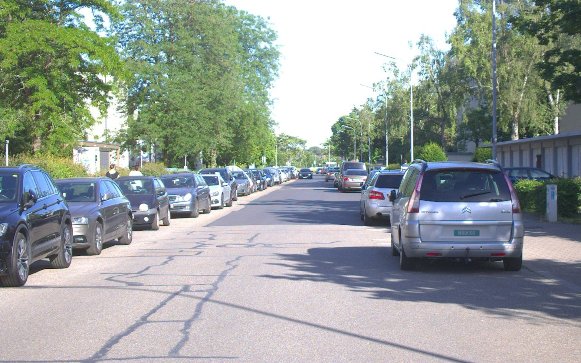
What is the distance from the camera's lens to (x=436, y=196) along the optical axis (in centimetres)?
1476

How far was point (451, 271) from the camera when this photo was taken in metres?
15.3

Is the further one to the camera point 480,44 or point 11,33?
point 480,44

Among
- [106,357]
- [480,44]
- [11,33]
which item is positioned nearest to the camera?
[106,357]

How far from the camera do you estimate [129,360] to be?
813 cm

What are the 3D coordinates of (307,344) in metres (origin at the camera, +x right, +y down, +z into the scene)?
(0.16, 1.40, 8.75)

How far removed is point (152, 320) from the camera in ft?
33.7

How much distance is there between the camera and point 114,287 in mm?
13361

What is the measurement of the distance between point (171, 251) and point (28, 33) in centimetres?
2523

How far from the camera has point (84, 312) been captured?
11051 millimetres

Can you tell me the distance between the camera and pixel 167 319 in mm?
10290

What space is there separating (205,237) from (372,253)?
18.8ft

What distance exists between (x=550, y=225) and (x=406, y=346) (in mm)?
17183

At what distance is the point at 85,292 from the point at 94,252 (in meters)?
6.80

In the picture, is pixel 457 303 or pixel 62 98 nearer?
pixel 457 303

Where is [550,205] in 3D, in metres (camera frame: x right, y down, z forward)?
(7.32, 0.77, 28.90)

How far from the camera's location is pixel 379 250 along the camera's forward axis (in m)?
19.2

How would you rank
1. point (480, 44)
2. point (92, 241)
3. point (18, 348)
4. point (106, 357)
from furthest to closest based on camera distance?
point (480, 44)
point (92, 241)
point (18, 348)
point (106, 357)

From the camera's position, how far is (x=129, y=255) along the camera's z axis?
60.9 ft

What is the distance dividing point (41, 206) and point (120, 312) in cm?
399

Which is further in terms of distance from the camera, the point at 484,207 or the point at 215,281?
the point at 484,207

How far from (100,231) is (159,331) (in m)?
9.35

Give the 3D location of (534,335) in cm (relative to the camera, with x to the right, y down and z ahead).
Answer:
(223, 142, 940)
